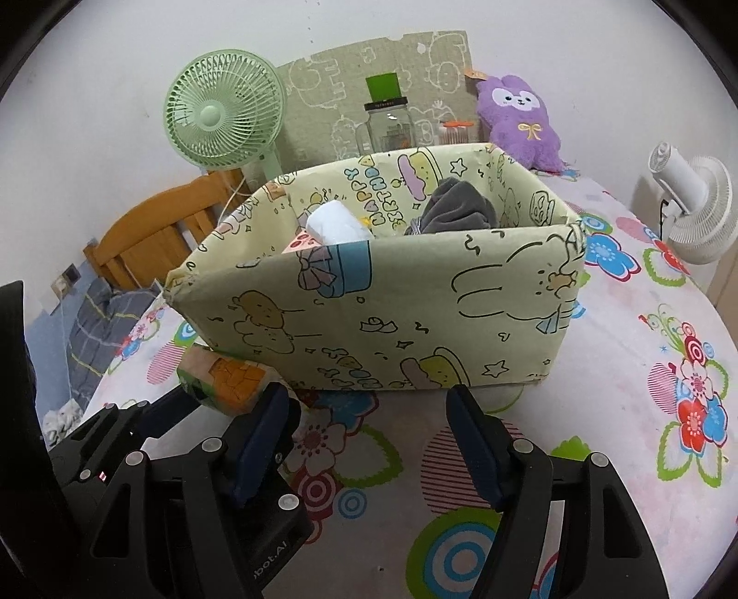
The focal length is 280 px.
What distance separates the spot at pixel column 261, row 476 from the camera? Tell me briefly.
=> Looks like 7.9cm.
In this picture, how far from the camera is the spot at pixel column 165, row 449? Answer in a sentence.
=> It's about 16.1cm away.
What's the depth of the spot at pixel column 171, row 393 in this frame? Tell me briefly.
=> 13.3cm.
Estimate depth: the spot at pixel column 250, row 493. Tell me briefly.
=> Looks like 6.8cm.
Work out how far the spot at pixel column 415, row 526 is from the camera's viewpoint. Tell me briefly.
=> Approximately 10.5cm.
